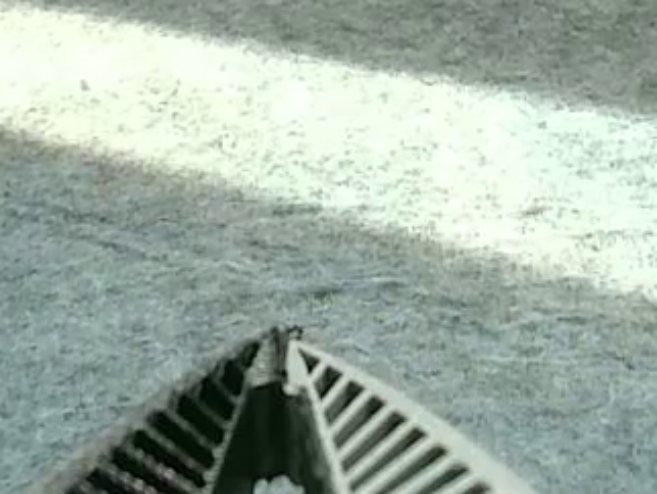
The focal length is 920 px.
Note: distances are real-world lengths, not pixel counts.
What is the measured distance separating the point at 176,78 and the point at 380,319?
10.2cm

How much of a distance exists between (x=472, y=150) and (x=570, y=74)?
44 mm

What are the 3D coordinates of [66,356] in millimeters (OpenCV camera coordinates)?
(-61, 25, 217)

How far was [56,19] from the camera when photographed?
28.7 cm

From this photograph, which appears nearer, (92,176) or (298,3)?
(92,176)

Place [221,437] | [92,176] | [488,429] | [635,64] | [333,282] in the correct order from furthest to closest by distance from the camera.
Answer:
[635,64] > [92,176] > [333,282] > [488,429] > [221,437]

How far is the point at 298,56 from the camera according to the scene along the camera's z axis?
0.277 m

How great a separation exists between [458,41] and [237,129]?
0.075 meters

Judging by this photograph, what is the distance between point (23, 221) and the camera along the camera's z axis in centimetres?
24.1

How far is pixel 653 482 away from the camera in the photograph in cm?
19.8

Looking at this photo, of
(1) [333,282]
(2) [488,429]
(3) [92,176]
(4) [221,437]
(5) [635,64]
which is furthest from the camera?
(5) [635,64]

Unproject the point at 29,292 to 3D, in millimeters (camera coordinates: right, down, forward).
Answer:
(-73, 11, 228)

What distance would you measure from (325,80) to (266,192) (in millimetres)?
45

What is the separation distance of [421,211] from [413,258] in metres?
0.015

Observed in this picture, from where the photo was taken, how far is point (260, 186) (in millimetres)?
247

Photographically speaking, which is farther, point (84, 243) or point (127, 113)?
point (127, 113)

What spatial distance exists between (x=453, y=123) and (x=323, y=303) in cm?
7.0

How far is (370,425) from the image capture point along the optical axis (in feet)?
0.352

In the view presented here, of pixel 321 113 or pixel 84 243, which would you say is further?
pixel 321 113

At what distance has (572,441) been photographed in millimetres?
203

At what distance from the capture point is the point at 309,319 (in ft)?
0.728

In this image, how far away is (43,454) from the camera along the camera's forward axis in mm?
203

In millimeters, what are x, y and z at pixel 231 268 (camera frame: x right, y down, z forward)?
(-24, 5, 231)
